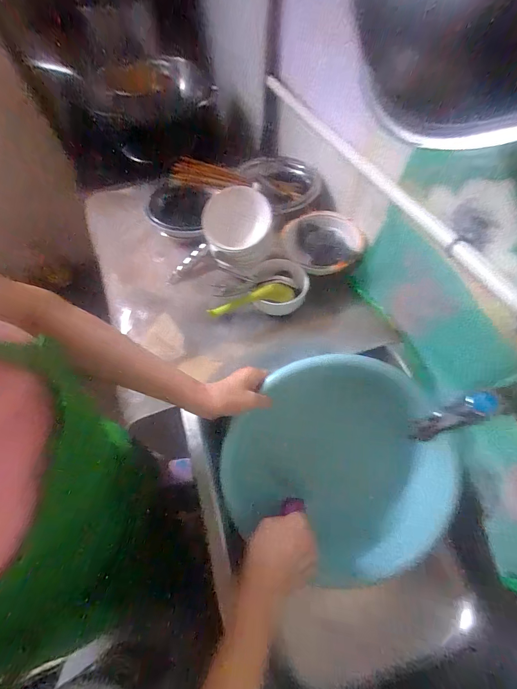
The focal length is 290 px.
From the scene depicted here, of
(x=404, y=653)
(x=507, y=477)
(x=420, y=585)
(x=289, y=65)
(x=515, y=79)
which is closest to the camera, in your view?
(x=515, y=79)

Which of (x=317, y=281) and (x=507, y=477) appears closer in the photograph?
(x=507, y=477)

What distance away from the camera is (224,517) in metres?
0.41

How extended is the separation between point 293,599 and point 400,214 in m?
0.65

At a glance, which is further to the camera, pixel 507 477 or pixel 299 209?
pixel 299 209

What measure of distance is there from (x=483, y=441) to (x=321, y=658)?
403 millimetres

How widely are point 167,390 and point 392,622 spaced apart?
499 millimetres

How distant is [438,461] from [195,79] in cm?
91.7

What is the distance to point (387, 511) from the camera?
0.46 metres

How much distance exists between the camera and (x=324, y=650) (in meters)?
0.45

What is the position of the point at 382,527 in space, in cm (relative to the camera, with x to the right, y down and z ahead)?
(19.1, 28.2, 45.2)

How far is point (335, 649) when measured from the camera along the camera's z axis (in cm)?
44.5

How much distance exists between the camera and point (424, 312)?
45.3cm

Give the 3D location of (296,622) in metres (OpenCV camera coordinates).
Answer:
(0.062, 0.454, 0.477)

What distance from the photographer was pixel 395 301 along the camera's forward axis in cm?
49.6

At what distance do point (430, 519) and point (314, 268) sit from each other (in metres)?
0.45

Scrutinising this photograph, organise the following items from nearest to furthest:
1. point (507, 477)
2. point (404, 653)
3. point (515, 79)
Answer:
point (515, 79) → point (507, 477) → point (404, 653)

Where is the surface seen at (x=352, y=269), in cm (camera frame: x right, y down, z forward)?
(16.9, -13.6, 52.8)

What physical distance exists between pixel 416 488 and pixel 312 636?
288 millimetres

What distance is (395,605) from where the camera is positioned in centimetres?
46.6

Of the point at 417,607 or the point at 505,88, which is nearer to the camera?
the point at 505,88

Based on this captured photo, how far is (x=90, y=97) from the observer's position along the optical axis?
0.64 m

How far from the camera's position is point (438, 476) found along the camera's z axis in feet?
1.41
